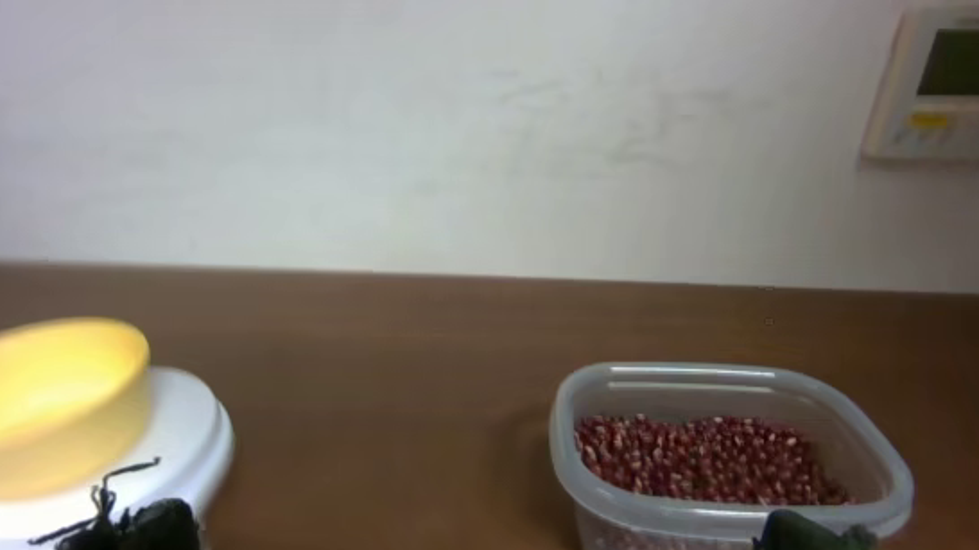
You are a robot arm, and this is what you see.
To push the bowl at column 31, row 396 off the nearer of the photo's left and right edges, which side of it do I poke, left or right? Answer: right
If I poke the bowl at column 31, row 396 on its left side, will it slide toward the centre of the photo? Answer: yes
